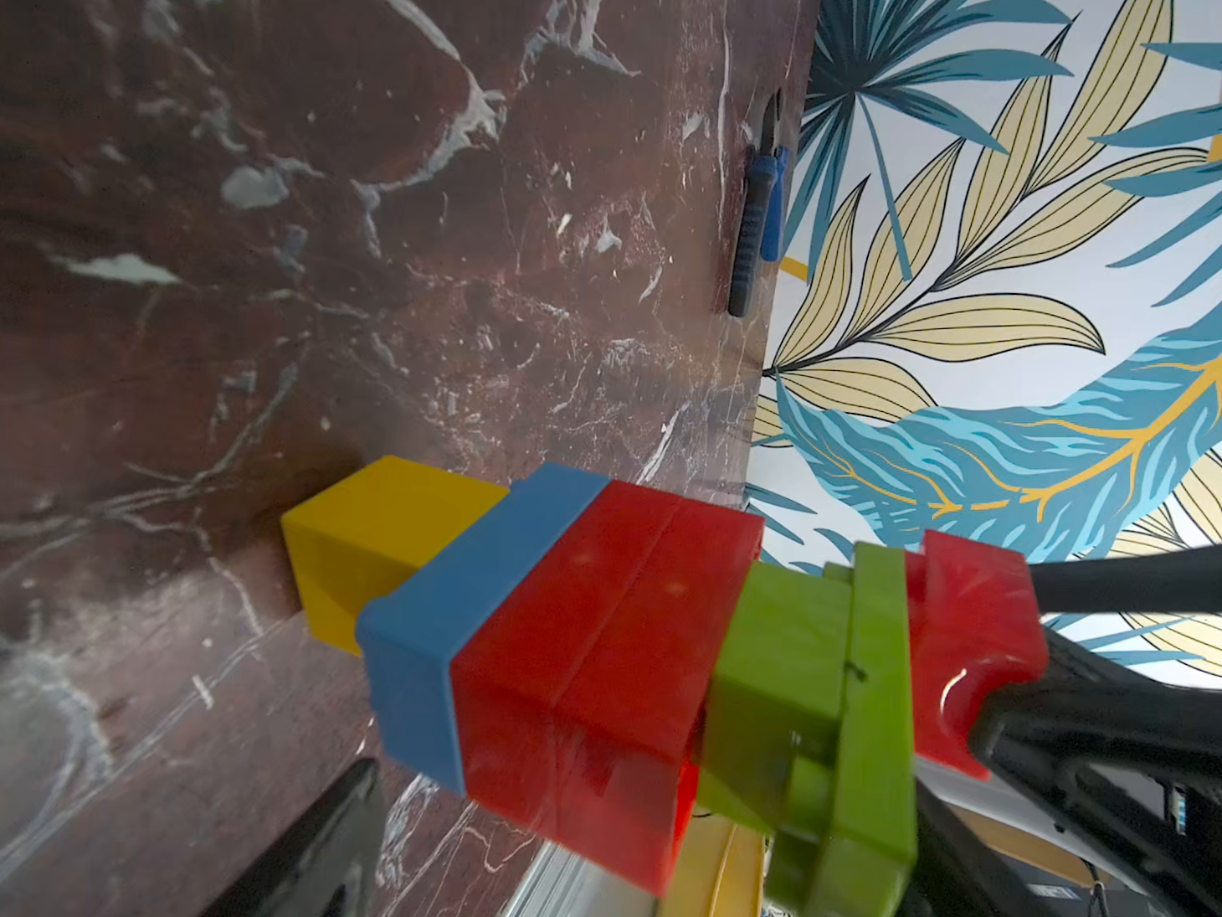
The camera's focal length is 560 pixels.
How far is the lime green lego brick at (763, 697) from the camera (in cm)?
8.1
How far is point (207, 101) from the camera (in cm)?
9.8
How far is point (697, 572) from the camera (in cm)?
10.8
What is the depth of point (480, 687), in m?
0.088
